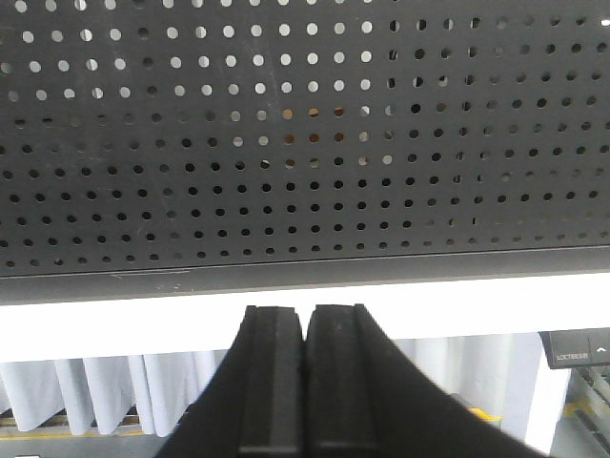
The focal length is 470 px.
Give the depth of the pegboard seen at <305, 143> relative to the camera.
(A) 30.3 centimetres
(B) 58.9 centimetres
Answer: A
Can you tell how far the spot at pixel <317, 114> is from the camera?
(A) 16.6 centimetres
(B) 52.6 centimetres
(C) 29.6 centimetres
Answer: C
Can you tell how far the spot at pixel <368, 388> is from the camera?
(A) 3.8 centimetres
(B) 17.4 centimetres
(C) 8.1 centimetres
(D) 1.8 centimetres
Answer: C
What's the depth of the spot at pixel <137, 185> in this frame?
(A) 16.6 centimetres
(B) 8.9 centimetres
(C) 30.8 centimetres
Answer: C
